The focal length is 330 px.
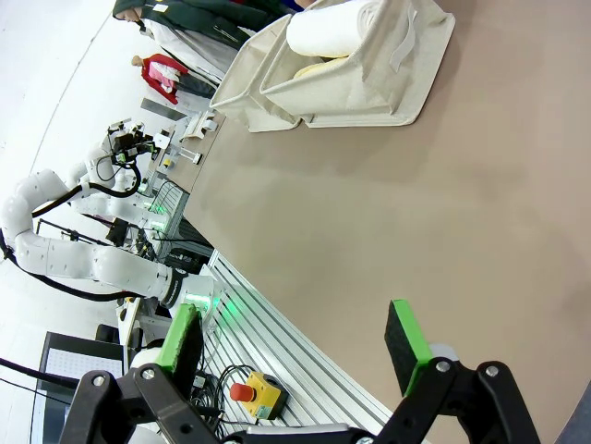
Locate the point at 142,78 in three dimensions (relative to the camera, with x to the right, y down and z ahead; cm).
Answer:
(-209.3, -204.6, 383.0)

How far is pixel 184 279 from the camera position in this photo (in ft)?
3.336

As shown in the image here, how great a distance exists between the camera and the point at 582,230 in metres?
0.201

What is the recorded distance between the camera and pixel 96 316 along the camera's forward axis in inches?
150.61

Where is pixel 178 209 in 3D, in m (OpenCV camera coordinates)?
(-0.754, -0.124, 2.018)

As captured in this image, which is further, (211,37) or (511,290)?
(211,37)

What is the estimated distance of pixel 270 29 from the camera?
2.178 ft

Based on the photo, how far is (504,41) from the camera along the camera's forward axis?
0.314m

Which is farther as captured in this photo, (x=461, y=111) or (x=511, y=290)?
(x=461, y=111)

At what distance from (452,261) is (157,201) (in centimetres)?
250.5

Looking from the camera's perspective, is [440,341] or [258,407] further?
[258,407]

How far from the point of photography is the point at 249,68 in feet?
2.607

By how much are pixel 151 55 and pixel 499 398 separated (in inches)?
193.16

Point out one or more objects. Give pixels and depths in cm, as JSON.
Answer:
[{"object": "emergency-stop box", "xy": [254, 393], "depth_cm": 61.1}, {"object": "baskets", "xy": [369, 83], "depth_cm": 36.0}]

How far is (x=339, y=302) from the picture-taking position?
40.8 centimetres

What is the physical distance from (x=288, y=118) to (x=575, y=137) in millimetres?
532

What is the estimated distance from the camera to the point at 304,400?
0.590 m

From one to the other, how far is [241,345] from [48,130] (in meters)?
4.255
